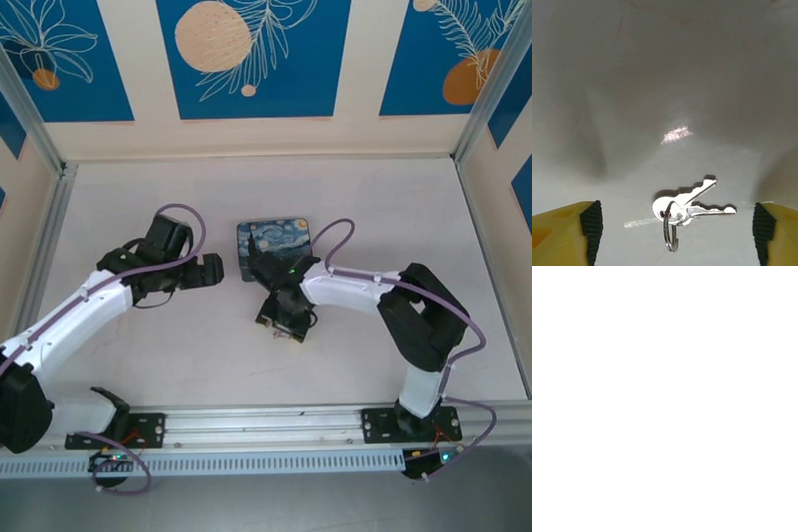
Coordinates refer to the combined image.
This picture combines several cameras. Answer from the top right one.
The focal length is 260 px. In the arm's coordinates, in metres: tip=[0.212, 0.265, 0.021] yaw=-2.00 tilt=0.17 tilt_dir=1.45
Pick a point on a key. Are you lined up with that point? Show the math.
Key: pixel (679, 208)
Spot straight below the gripper: (681, 198)
Error right in the image ~ -0.001 m
Error up in the image ~ -0.006 m
Image right, in the arm's axes = (cos(yaw), sin(yaw)) = (cos(-2.00), sin(-2.00)) = (-0.416, -0.909)
Image up, in the arm's axes = (-sin(yaw), cos(yaw)) = (0.909, -0.416)
Move = error right * image right + error up * image up = -0.001 * (-0.416, -0.909) + (-0.006) * (0.909, -0.416) = (-0.005, 0.003) m
New position = tip + move = (0.212, 0.265) + (-0.005, 0.003) = (0.207, 0.268) m
Length of the move = sqrt((-0.005)**2 + 0.003**2) = 0.006 m
Lined up (within 0.02 m)? 0.006 < 0.02, so yes
